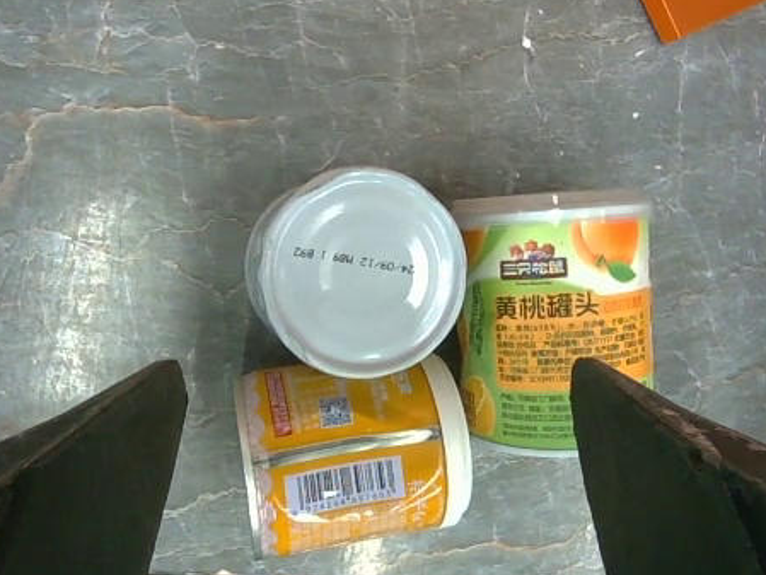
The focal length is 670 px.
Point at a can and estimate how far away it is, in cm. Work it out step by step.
Position in the image: (557, 292)
Endpoints: (550, 192), (561, 455)
Span in the image = √((561 - 550)² + (455 - 192)²) = 263 px
Actual span ≈ 8.7 cm
Depth = focal length × actual span / span in the image = 670 × 8.7 / 263 = 22.2 cm
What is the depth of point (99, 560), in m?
0.106
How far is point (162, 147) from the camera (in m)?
0.251
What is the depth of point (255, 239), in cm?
24.7
